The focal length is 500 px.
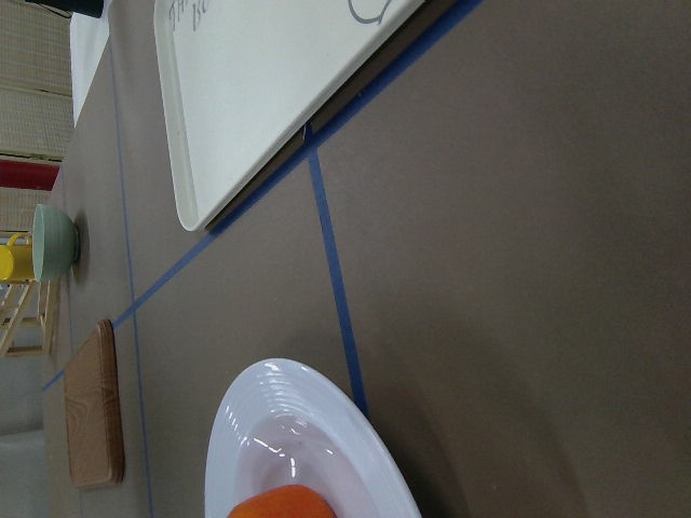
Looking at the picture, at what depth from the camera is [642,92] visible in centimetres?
16.1

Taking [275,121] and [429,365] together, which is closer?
[429,365]

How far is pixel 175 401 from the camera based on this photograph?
0.497 metres

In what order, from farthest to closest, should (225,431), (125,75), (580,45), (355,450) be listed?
(125,75)
(225,431)
(355,450)
(580,45)

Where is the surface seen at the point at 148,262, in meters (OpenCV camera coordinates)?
(-0.223, 0.006, 0.561)

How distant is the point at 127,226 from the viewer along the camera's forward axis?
62.8 centimetres

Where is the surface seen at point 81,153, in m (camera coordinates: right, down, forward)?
(-0.451, -0.177, 0.849)

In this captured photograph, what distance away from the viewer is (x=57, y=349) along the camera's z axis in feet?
3.397

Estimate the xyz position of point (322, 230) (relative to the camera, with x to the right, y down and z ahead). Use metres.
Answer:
(-0.015, -0.016, 0.298)

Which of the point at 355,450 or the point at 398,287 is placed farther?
the point at 398,287

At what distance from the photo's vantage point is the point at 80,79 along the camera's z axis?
140.2 centimetres

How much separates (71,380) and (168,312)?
1.461 ft

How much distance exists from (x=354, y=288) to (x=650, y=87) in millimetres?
165

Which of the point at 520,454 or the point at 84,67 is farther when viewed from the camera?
the point at 84,67

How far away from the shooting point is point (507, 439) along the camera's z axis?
19.9 centimetres

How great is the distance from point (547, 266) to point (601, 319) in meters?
0.027

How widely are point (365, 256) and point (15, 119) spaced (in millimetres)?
2103

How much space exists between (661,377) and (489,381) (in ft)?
0.214

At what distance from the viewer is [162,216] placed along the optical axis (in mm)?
525

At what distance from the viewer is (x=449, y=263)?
223 mm

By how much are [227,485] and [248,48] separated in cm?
30.6

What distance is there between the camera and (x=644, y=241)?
0.161 metres

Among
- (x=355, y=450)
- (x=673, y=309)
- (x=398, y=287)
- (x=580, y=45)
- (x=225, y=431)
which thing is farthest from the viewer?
(x=225, y=431)
